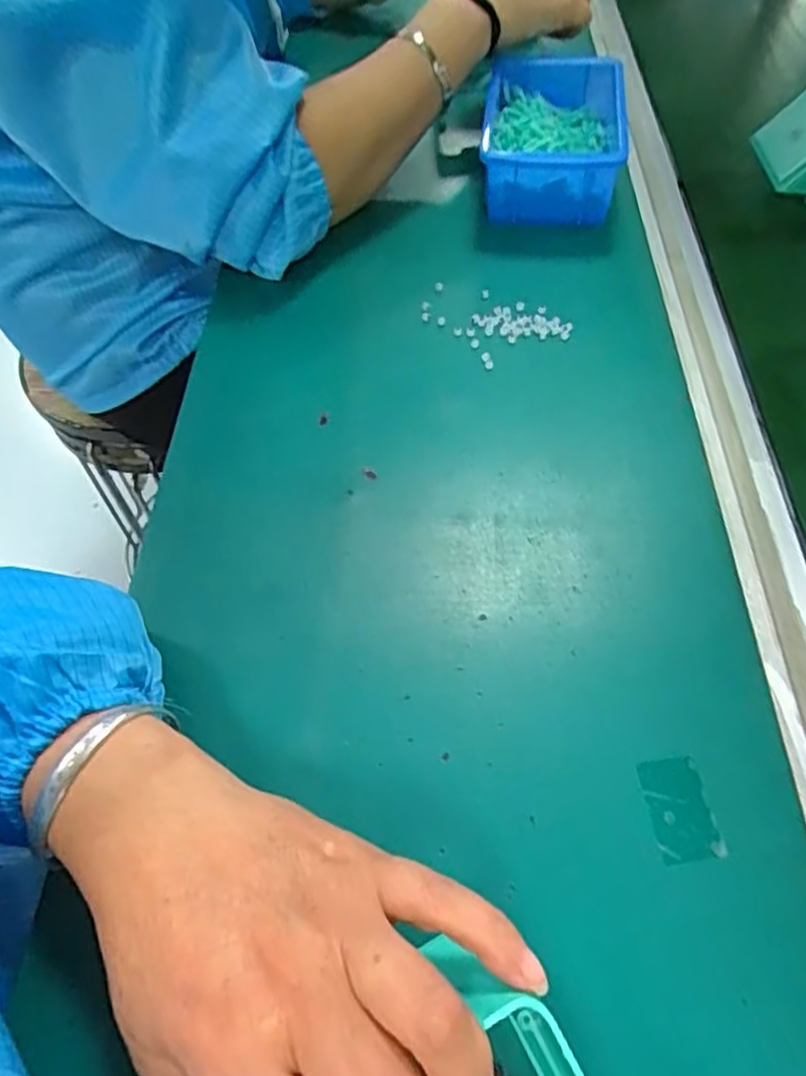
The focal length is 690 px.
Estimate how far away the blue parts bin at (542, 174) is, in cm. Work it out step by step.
Edge pixels: (553, 57), (553, 225)
Actual span ≈ 12.7 cm
Apparent span = 225 − 57 = 168 px
Depth = focal length × actual span / apparent span = 690 × 12.7 / 168 = 52.2 cm
